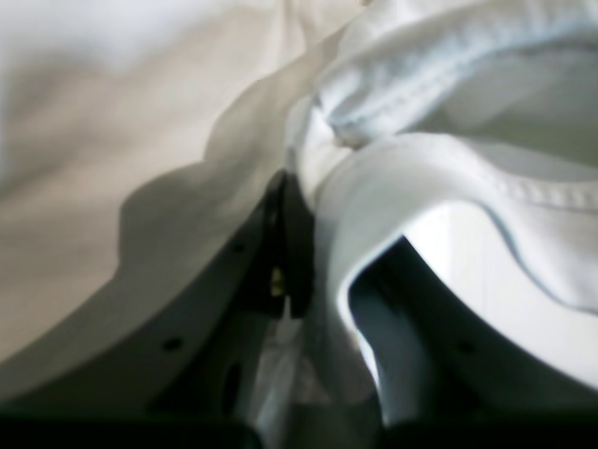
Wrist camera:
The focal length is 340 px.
Q: Give the depth of the spot at column 22, row 249 relative to the camera.
A: 105 millimetres.
Q: Work out whether the spot at column 331, row 19 or the spot at column 103, row 22 is the more distant one.
A: The spot at column 331, row 19.
Q: Range to the spot at column 149, row 177?
A: 127 millimetres.
Q: Find the depth of the spot at column 75, row 241.
A: 113 millimetres.
Q: Where along the depth axis is the spot at column 23, row 285, counting from the camera?
A: 104 millimetres.
Q: Estimate how far from the lens the spot at column 122, row 70 is.
A: 124 millimetres.
